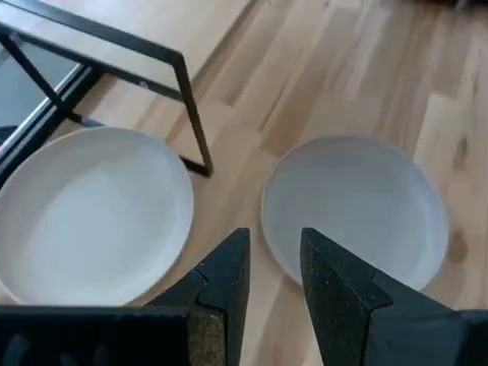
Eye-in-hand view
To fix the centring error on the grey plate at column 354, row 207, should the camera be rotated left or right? right
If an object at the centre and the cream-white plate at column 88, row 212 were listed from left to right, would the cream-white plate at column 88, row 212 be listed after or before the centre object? before
